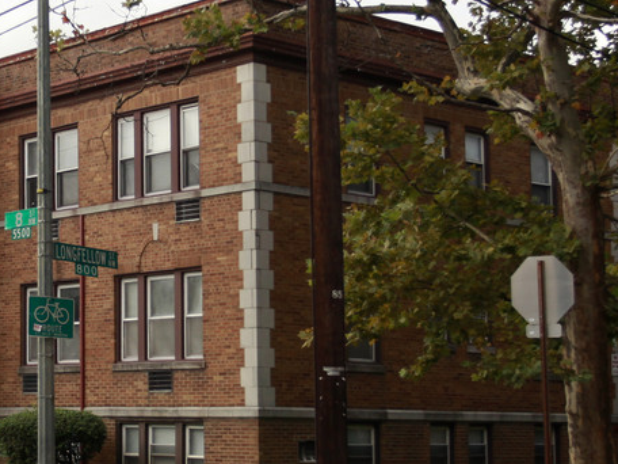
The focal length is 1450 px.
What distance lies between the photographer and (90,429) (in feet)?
87.8

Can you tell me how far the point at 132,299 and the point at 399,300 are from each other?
10738 mm

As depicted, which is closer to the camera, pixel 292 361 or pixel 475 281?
pixel 475 281

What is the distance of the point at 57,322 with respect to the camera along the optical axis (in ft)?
54.7

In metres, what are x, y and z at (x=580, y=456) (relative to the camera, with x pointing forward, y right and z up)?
(18.20, 3.27, -2.74)

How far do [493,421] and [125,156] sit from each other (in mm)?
9420

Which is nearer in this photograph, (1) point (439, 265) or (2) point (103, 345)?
(1) point (439, 265)

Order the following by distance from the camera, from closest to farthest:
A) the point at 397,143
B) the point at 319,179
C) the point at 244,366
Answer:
1. the point at 319,179
2. the point at 397,143
3. the point at 244,366

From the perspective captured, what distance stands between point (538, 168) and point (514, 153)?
752 millimetres

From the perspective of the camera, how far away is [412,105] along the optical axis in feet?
98.6

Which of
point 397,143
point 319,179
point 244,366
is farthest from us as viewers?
point 244,366

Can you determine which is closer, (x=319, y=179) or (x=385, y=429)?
(x=319, y=179)

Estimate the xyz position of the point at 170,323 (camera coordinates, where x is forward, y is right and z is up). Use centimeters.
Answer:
(2740, -263, -173)

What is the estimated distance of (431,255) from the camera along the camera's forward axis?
1797cm

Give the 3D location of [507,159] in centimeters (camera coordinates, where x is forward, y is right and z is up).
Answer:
(3195, 417, 153)

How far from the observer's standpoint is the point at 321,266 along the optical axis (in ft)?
50.4

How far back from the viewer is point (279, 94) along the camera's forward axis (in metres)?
26.6

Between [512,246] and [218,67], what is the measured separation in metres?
10.3

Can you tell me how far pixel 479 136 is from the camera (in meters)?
31.2

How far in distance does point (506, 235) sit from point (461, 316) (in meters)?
1.28

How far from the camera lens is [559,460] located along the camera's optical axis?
3209cm

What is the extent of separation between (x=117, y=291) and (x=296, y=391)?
439 cm

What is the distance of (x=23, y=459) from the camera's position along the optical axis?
27214mm
